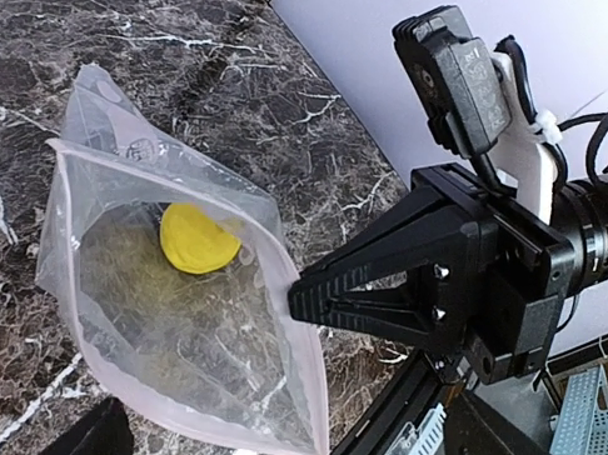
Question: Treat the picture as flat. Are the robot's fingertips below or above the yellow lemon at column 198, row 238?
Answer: below

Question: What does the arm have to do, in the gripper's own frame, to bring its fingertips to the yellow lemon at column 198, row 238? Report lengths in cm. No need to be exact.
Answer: 8 to the left, 11 down, 28 forward

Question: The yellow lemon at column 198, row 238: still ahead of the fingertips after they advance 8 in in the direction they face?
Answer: yes

